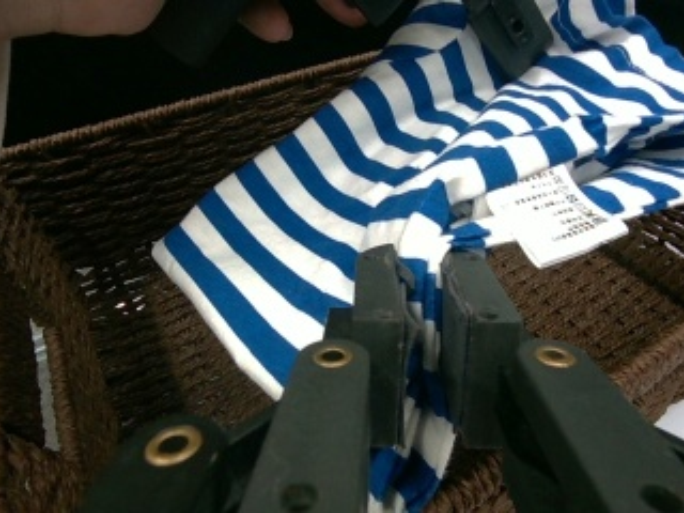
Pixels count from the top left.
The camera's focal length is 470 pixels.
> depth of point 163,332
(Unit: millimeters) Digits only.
308
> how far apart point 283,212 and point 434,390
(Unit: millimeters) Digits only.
106
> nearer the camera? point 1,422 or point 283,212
point 1,422
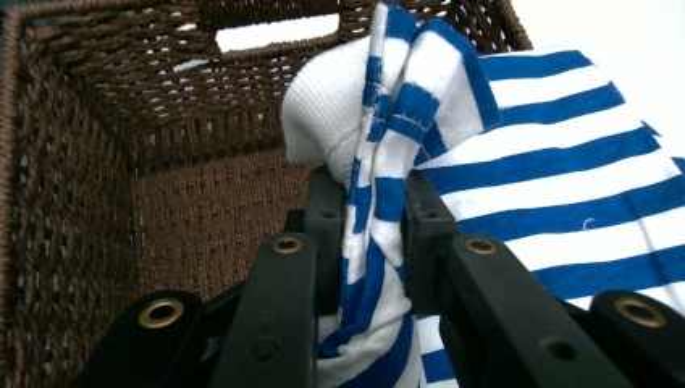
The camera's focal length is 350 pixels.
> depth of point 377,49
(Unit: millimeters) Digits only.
82
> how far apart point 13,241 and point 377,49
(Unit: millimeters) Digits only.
165
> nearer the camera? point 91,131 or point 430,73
point 430,73
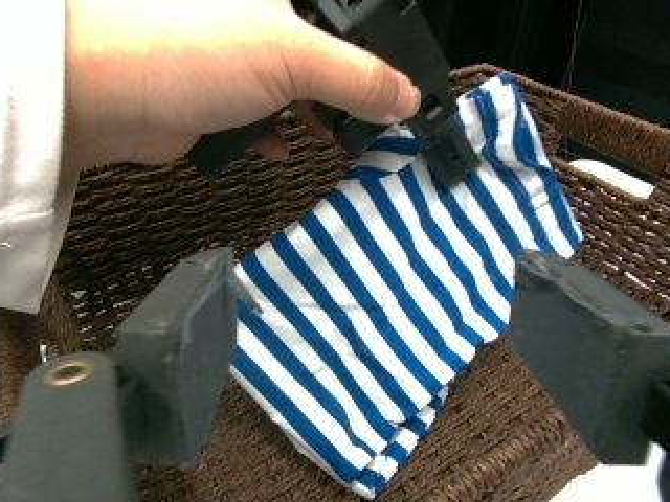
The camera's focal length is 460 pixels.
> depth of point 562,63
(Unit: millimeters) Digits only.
1392
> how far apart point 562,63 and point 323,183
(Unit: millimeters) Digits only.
1348
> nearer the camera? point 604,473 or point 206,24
point 206,24
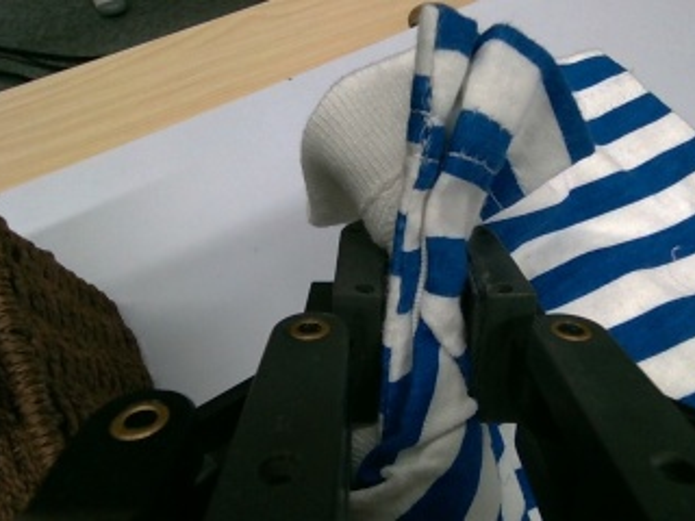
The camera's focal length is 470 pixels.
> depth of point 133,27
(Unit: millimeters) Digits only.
1246
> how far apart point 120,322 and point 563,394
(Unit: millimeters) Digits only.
255
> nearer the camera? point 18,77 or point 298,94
point 298,94
